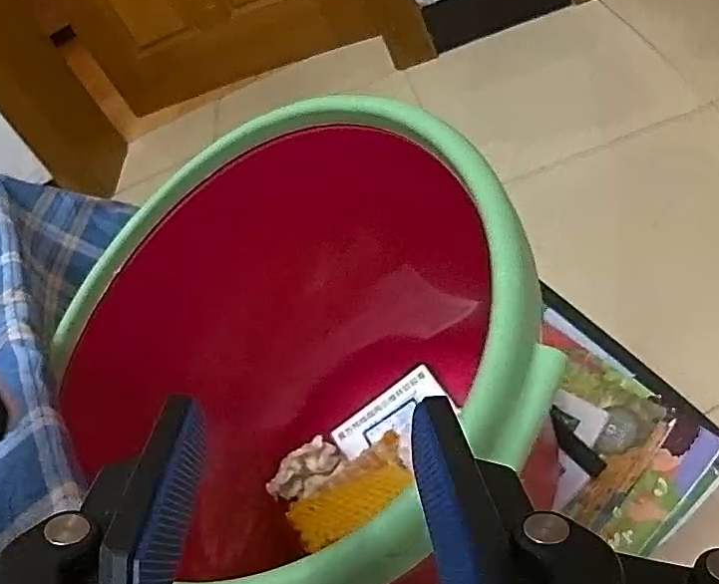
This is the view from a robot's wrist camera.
**Question:** If I'm looking through this camera, how far away is point (463, 415)? Measure in mm.
**Answer:** roughly 186 mm

**Question:** what depth is point (460, 394) at
Measure in mm.
**Answer:** roughly 444 mm

**Question:** Which object lies further away from the lens, point (659, 403) or point (520, 315)?
**Answer:** point (659, 403)

**Question:** Is the separation between point (56, 567) and the camera under 39 mm?
**Answer:** no

**Question:** How far is point (12, 21) beyond point (356, 444) as seen from the camera? Measure in mm.
**Answer:** roughly 773 mm

**Question:** Using depth, how far is point (659, 403) from point (520, 315)? Measure in mm.
**Answer:** roughly 274 mm

**Question:** Now find how far point (463, 415) is from point (460, 394). Measure in mm.
**Answer:** roughly 264 mm

